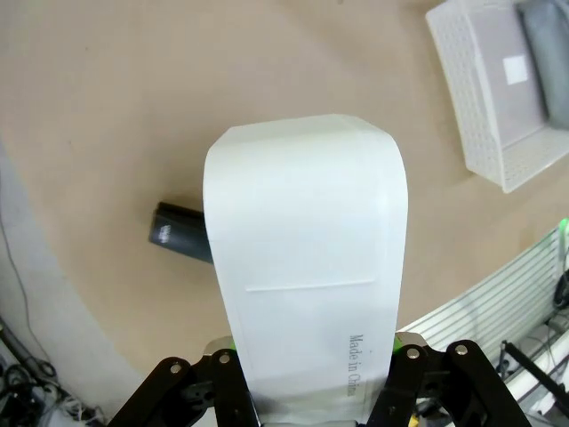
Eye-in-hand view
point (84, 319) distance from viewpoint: 122.0 centimeters.
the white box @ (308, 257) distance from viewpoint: 7.6 centimeters.
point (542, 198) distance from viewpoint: 40.8 centimeters.
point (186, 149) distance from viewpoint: 28.0 centimeters.
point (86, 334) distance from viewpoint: 124.7 centimeters.
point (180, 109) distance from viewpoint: 26.7 centimeters.
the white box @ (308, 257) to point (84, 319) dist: 154.0 centimeters.
